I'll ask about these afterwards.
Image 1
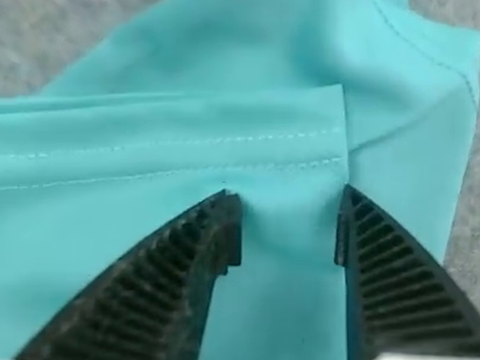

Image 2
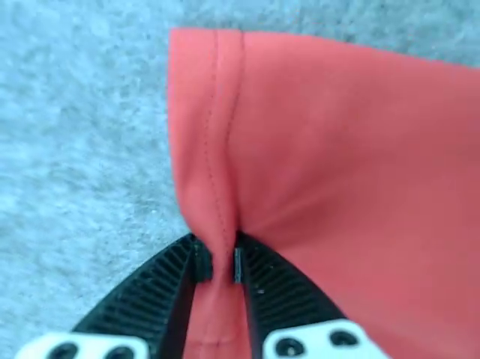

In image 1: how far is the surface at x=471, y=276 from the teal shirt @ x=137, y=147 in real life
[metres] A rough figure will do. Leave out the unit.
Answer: 0.11
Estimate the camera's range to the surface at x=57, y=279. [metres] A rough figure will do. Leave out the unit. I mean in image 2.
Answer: 0.12
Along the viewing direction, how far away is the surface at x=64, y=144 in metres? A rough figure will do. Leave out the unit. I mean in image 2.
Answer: 0.09
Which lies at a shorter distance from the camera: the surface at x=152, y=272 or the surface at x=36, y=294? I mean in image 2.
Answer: surface at x=152, y=272
